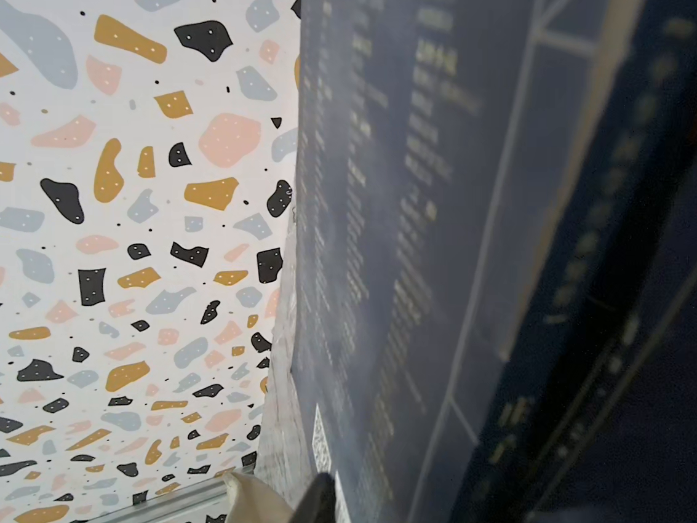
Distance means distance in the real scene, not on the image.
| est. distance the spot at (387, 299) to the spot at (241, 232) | 0.45 meters |
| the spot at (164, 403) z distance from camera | 0.67 meters |
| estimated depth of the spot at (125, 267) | 0.50 meters |
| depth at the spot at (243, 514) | 0.30 meters |
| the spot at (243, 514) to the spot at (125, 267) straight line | 0.30 meters |
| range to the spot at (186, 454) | 0.78 meters |
